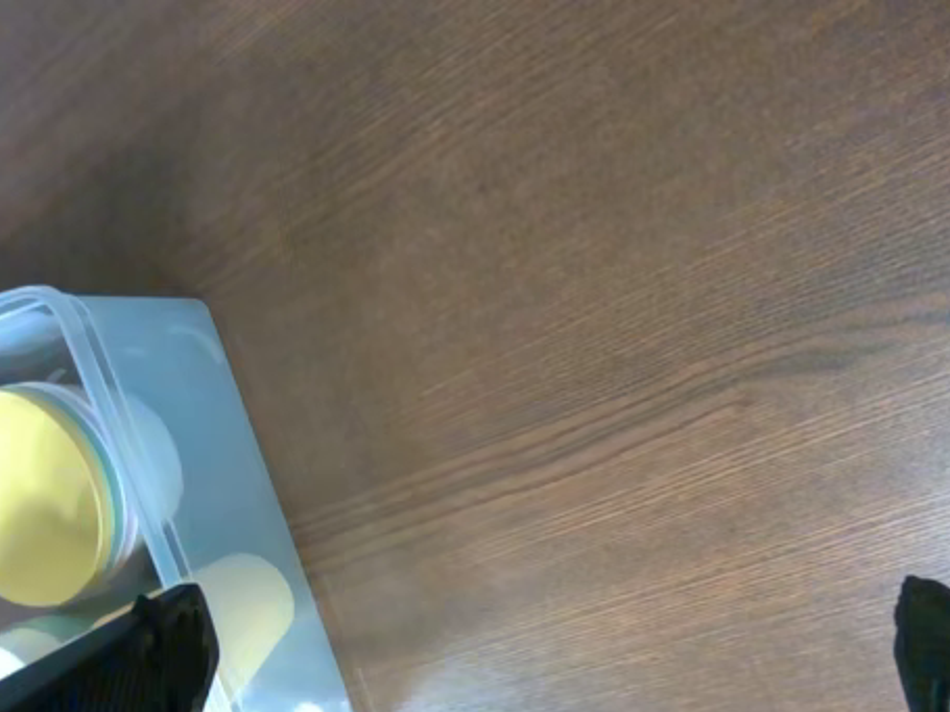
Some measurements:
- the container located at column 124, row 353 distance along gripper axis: 21.4 centimetres.
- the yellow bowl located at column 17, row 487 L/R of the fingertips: Left.
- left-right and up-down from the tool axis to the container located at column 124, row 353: 19.4 centimetres to the left; 5.0 centimetres down.
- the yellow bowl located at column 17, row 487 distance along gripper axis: 22.6 centimetres.
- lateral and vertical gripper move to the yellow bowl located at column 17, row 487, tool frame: 27.9 centimetres to the left; 13.2 centimetres down.
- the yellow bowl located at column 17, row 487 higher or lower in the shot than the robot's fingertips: Higher.
